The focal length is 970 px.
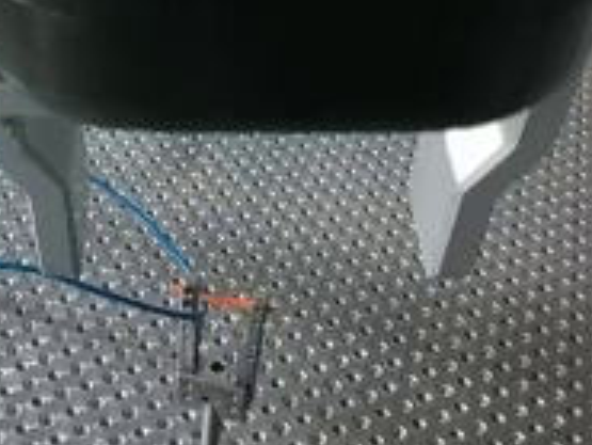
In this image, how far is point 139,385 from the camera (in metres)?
0.55

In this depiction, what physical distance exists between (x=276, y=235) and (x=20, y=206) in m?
0.18

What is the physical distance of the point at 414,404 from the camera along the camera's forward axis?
0.56 m

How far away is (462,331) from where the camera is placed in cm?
61.2

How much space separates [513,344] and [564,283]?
2.94 inches

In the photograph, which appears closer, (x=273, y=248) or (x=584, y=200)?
(x=273, y=248)

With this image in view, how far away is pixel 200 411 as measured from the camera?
1.765 feet

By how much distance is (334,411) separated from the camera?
55.2cm

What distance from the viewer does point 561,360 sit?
0.60 m

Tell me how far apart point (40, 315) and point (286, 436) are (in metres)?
0.17

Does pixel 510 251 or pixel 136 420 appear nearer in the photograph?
pixel 136 420

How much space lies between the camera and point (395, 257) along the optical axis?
0.66 m

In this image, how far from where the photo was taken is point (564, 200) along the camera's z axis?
731mm

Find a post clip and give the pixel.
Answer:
(219,315)

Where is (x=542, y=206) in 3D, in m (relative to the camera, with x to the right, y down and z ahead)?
(0.175, -0.012, 0.723)

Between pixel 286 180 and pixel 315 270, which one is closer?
pixel 315 270

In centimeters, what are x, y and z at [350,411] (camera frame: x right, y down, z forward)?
(3.0, 10.5, 55.1)

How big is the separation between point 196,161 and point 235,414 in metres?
0.35
